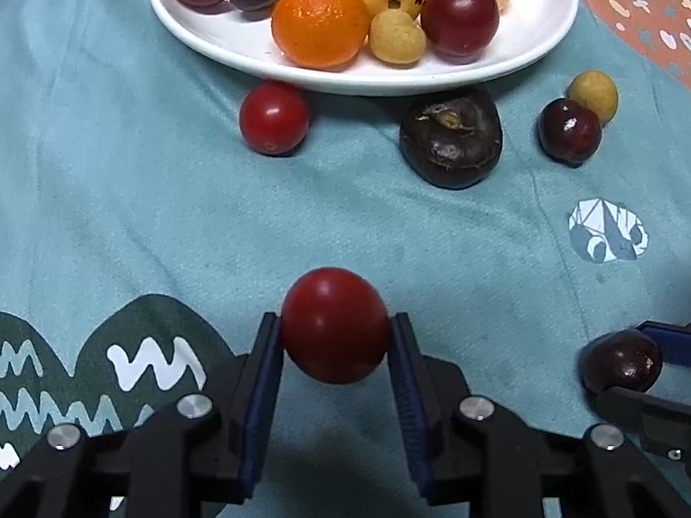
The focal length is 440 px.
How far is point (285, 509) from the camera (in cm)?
12.8
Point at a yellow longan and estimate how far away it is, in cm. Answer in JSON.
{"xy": [592, 96], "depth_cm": 18.6}
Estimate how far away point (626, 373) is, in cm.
12.4
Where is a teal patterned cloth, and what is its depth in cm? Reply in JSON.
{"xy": [83, 202], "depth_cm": 17.8}
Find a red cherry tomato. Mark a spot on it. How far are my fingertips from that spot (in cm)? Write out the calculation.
Where the fingertips would meet: pixel (332, 327), depth ≈ 13.1 cm
Red cherry tomato: pixel (335, 325), depth ≈ 10.7 cm
Ahead = object depth - fingertip depth = 10.7 - 13.1 = -2.4 cm
Right of the fingertips ≈ 0.1 cm
Down from the fingertips ≈ -0.7 cm
Distance = √(ahead² + right² + down²) = √((-2.4)² + 0.1² + (-0.7)²) = 2.5 cm
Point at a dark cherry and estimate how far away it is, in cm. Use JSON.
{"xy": [569, 131], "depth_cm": 17.7}
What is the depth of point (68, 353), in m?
0.149
